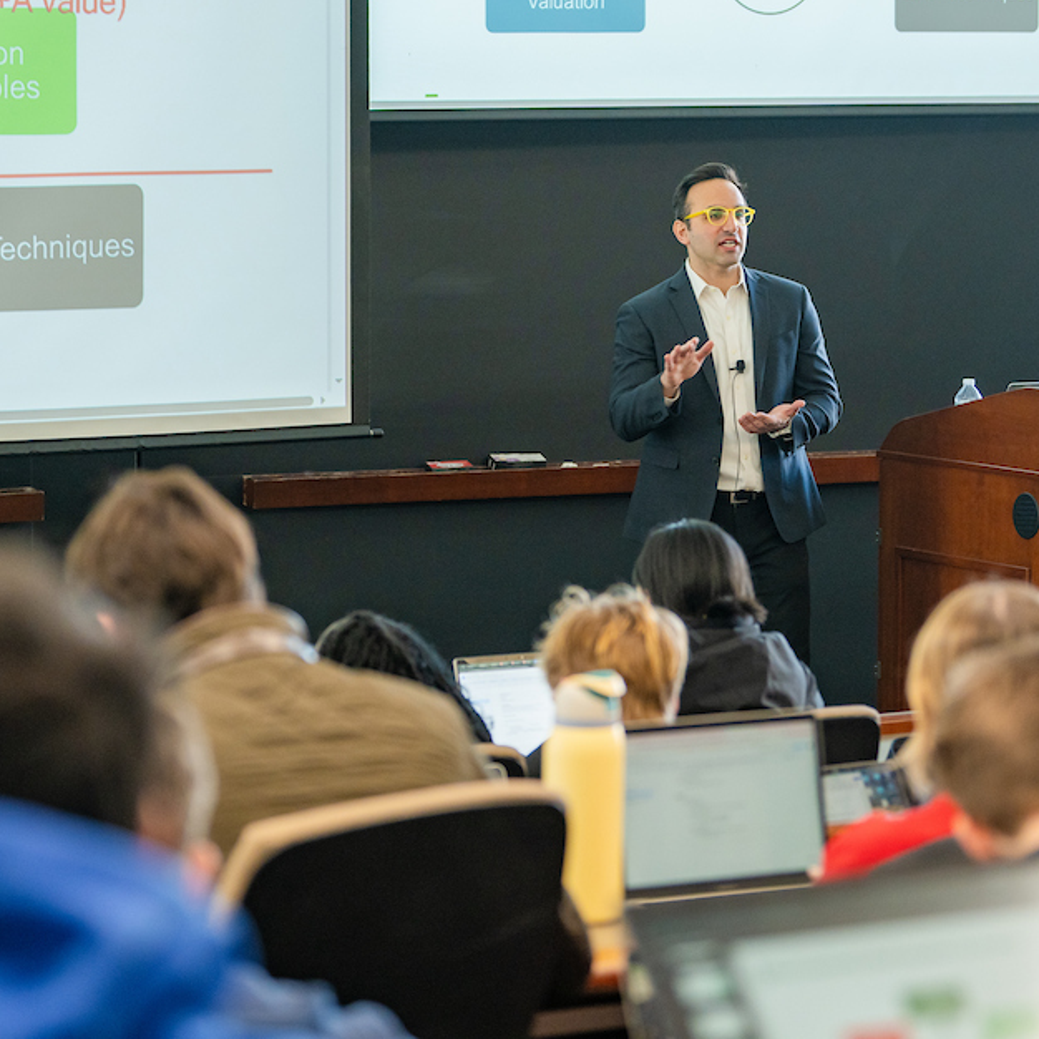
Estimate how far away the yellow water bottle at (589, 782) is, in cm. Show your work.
Edges: (586, 671), (586, 922)
True size ~ 29.0 cm
Apparent size = 922 - 671 = 251 px
Focal length ~ 4760 px
Distance from the camera = focal length * true size / apparent size = 4760 * 29.0 / 251 = 550.0 cm
